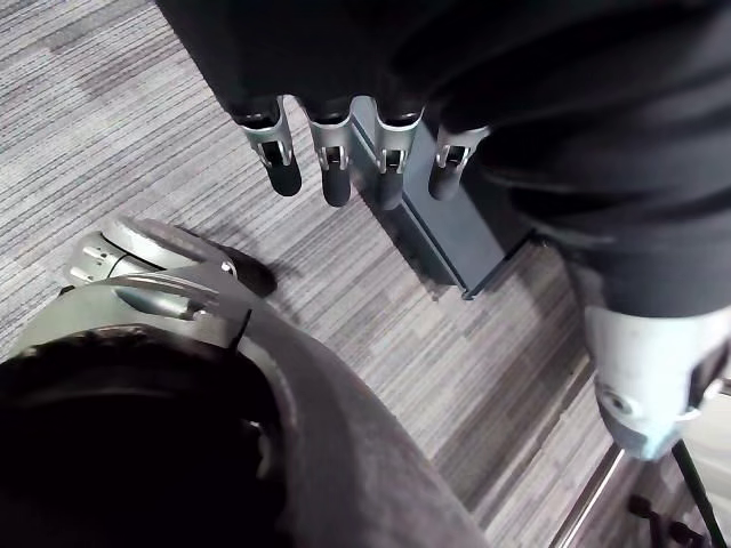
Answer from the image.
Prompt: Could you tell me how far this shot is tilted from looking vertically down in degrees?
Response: 21

